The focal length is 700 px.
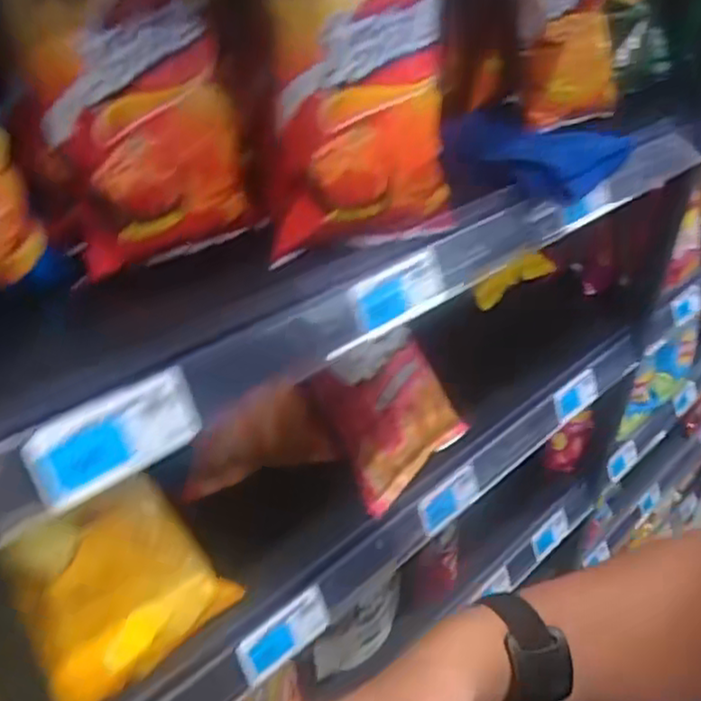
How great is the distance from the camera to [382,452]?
642 mm

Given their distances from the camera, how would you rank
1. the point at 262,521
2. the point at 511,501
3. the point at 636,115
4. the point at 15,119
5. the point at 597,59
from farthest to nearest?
the point at 511,501
the point at 636,115
the point at 597,59
the point at 262,521
the point at 15,119

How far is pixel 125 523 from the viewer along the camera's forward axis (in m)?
0.516

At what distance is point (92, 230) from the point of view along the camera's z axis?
0.434 metres

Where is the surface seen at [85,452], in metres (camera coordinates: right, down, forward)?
(-0.131, 0.050, 0.347)

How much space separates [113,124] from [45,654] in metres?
0.329

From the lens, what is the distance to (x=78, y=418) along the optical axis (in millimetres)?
348

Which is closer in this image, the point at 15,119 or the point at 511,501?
the point at 15,119

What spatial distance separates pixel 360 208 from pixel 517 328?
49.5cm

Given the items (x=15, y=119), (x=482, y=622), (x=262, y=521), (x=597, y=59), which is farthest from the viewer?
(x=597, y=59)

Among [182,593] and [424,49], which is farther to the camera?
[182,593]

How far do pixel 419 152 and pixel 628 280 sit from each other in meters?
0.582

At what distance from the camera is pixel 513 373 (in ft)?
2.981

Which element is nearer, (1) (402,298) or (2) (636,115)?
(1) (402,298)

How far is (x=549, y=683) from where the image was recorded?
1.130 ft

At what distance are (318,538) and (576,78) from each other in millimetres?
509

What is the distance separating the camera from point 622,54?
0.772 metres

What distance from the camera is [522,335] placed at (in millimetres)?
897

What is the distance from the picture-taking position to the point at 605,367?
836mm

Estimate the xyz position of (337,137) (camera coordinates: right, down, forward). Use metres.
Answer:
(-0.008, -0.130, 0.426)

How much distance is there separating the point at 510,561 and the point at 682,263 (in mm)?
452

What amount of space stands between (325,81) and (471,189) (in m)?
0.221

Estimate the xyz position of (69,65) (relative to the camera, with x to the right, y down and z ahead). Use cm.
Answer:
(-15.8, -16.1, 39.6)
